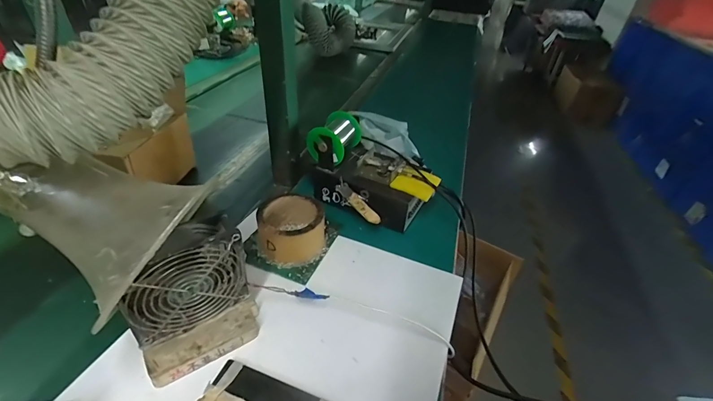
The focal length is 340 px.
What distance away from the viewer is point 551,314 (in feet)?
4.785

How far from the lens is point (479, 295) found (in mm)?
1155

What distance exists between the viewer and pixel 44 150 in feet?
0.758

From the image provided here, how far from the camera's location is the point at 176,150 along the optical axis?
0.600 metres

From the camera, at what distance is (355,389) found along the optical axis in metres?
0.364

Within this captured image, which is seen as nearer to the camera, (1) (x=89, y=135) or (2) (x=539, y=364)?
(1) (x=89, y=135)

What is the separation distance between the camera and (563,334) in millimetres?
1437

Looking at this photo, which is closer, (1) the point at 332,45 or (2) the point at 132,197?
(2) the point at 132,197

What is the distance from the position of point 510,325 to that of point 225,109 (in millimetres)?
1257

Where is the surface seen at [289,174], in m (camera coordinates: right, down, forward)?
(-0.124, -0.047, 0.618)

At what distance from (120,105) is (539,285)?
1.818 m

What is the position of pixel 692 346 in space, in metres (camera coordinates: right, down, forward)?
(1.407, 0.610, 1.409)

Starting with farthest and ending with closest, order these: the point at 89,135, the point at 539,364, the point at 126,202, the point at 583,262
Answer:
the point at 583,262 > the point at 539,364 > the point at 126,202 > the point at 89,135

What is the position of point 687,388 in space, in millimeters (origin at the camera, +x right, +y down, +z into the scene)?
(1316, 749, 1337)

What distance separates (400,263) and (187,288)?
28.9 centimetres

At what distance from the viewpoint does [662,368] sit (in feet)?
4.549

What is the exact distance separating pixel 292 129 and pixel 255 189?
0.153 meters

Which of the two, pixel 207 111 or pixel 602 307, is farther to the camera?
pixel 602 307

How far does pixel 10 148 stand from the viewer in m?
0.219

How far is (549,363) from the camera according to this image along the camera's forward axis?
1.234 meters

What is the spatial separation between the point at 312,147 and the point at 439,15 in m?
2.195

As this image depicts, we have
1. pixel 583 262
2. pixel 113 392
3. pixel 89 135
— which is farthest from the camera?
pixel 583 262

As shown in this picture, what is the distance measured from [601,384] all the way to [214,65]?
199.2 centimetres
